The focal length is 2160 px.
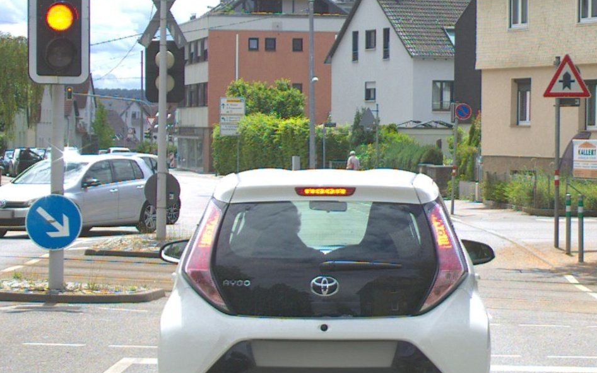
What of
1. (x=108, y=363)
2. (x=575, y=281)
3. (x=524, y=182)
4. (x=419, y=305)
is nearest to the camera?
(x=419, y=305)

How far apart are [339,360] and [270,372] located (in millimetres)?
343

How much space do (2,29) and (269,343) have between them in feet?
228

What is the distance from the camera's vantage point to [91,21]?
22.8 metres

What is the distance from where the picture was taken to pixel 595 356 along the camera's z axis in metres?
18.0

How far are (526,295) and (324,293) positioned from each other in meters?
16.4

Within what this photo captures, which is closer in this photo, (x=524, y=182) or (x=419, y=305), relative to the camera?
(x=419, y=305)

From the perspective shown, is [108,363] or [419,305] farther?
[108,363]

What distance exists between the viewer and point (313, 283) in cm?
1017

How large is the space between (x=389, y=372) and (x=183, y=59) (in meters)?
25.6

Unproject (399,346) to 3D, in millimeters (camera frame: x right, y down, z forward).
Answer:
(472, 746, 10121)

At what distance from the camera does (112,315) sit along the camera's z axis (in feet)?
68.7

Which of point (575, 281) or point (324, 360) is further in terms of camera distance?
point (575, 281)

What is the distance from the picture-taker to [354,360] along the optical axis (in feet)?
33.7

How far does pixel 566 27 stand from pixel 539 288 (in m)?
33.1

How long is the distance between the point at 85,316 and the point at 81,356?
160 inches

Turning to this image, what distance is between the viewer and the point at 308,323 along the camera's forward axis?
10287mm

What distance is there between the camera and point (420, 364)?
10073 millimetres

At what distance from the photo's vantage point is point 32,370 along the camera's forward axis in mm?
15635

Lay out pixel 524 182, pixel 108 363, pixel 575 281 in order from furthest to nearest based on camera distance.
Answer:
pixel 524 182, pixel 575 281, pixel 108 363

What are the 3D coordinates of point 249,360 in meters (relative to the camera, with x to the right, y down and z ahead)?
(-0.23, 0.81, 10.21)

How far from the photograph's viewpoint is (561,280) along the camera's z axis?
29449 millimetres

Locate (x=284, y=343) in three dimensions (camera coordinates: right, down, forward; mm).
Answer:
(-65, 732, 10185)
